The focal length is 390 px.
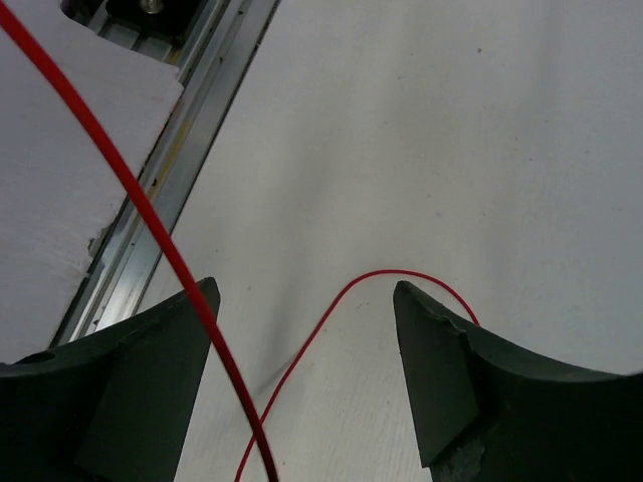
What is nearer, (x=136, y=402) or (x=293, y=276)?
(x=136, y=402)

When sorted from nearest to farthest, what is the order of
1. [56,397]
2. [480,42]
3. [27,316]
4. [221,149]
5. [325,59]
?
[56,397] < [27,316] < [221,149] < [325,59] < [480,42]

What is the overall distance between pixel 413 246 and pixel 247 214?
5.57 inches

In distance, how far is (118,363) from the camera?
0.078 meters

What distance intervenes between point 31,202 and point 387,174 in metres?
0.280

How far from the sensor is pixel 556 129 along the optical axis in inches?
15.91

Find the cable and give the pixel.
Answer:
(141, 205)

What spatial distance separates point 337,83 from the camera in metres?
0.367

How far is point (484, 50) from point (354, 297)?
1.008 feet

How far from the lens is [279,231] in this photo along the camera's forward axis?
317 mm

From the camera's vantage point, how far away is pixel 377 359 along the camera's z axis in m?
0.304

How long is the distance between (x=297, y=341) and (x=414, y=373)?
182 mm

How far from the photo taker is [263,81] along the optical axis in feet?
1.157

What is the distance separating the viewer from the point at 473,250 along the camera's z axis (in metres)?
0.346

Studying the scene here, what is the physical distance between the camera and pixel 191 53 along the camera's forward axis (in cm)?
35.0

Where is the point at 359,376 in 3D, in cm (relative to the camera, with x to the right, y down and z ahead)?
(2.8, 9.8, 29.8)

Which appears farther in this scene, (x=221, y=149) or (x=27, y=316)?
(x=221, y=149)

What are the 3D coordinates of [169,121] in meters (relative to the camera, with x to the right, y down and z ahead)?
(-0.128, -0.106, 0.329)
